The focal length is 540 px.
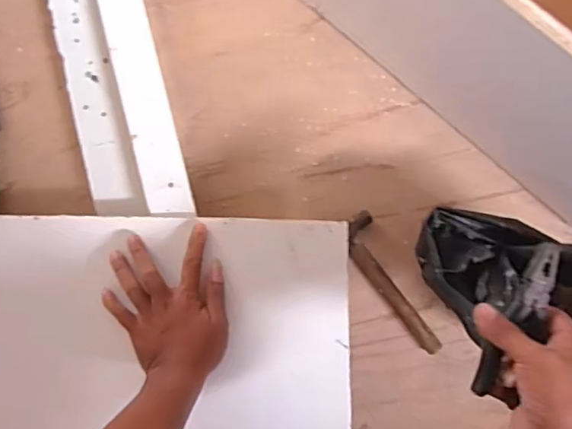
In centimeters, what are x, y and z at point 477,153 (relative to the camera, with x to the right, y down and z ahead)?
(23.0, -7.5, 70.6)

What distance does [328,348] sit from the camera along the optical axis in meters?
0.618

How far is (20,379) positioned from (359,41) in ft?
1.956

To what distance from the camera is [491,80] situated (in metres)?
0.666

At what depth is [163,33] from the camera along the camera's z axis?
67.6 cm

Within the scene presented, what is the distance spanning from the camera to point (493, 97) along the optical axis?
0.676 meters

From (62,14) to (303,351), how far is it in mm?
503

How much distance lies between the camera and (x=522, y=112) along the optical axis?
2.193ft

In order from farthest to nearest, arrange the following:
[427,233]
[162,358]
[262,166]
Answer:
[262,166] > [427,233] > [162,358]

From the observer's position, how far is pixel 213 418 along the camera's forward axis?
1.949ft

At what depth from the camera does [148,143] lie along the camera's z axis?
634 mm

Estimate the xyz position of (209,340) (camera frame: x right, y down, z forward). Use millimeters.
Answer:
(-84, 133, 568)

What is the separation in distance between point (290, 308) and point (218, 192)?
0.561ft

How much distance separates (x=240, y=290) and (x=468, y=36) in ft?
1.284

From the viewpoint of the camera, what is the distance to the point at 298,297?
621mm

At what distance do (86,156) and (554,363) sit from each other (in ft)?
1.705

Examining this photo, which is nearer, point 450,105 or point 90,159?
point 90,159

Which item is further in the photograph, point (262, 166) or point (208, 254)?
point (262, 166)

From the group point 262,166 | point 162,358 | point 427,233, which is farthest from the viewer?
point 262,166

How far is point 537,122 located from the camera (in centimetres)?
66.4

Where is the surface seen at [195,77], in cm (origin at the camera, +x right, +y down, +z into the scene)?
(-11.9, -17.4, 68.0)

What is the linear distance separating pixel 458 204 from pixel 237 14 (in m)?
0.365

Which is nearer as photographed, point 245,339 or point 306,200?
point 245,339
